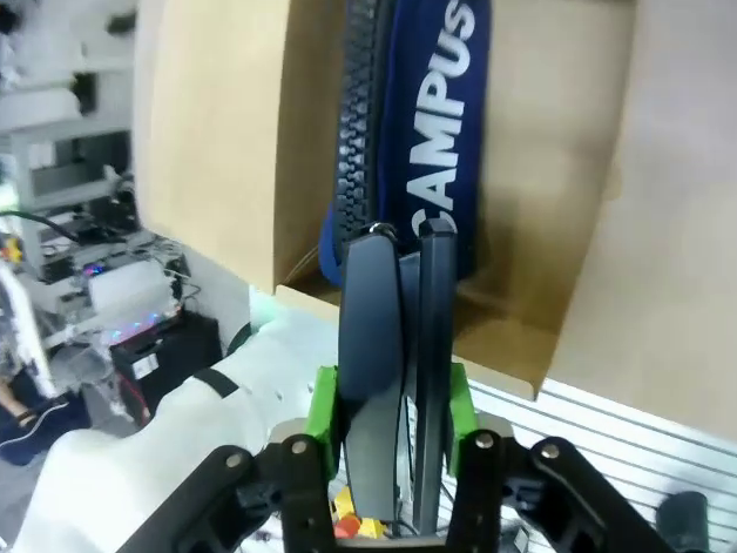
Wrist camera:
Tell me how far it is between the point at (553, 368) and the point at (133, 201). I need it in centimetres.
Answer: About 203.9 cm
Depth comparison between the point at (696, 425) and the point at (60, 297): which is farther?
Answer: The point at (60, 297)
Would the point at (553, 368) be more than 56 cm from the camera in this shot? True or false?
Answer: False
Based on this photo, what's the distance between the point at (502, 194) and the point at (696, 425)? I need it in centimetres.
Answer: About 23.2 cm
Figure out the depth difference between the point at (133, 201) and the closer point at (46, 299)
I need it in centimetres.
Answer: About 26.2 cm
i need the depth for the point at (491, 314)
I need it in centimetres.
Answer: About 28.5 cm
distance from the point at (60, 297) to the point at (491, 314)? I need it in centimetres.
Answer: About 206.7 cm
